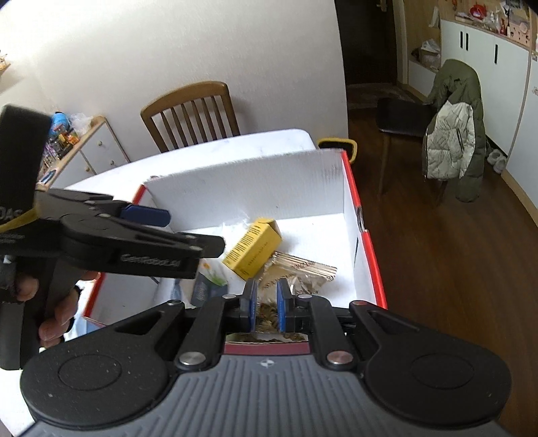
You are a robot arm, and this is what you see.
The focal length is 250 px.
Drag the green coat at column 456, row 82 horizontally toward the nearest side edge of the frame. Which of its sides is at the front, right or left? right
Should a planner that only sees the left half of the picture be able to grasp the green coat at column 456, row 82? no
